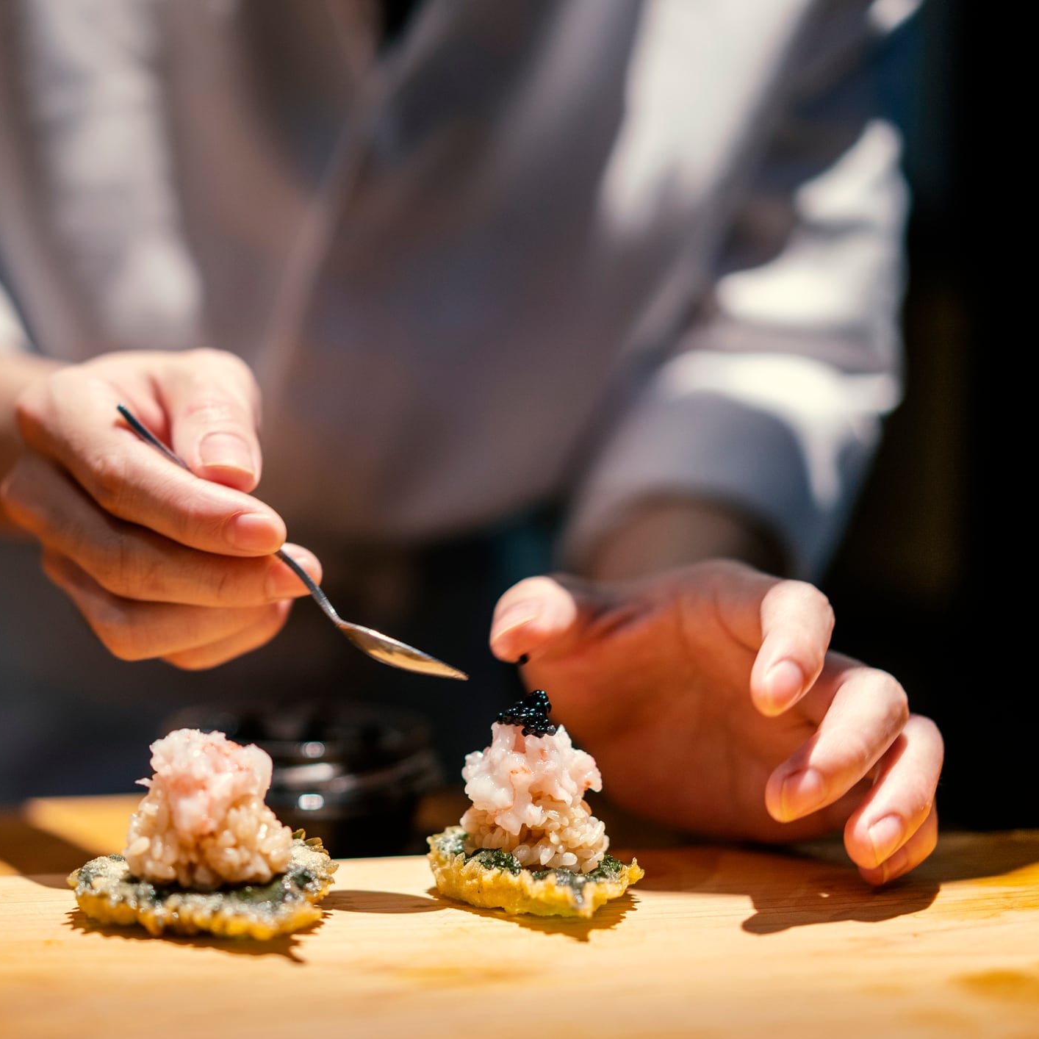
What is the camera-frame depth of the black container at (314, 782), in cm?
74.2
